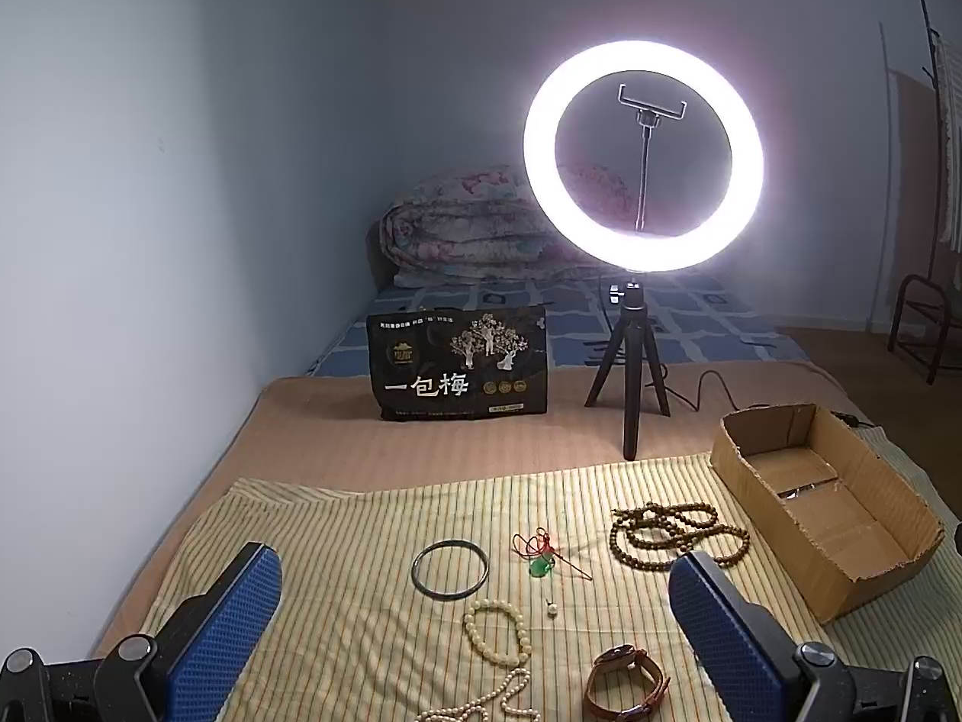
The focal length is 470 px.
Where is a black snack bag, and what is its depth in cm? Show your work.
Position in the image: (436, 363)
Endpoints: (370, 366), (546, 360)
Apparent span = sqrt((546 - 370)**2 + (366 - 360)**2) = 176 px
Real span ~ 23.2 cm
Depth = focal length * real span / apparent span = 470 * 23.2 / 176 = 62.0 cm
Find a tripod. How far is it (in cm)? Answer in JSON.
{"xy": [631, 333], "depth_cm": 52.1}
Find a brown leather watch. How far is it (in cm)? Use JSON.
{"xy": [622, 656], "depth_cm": 29.6}
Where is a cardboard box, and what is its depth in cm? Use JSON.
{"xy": [834, 512], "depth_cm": 39.0}
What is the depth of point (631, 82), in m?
0.364
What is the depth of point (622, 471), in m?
0.510
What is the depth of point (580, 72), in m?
0.369
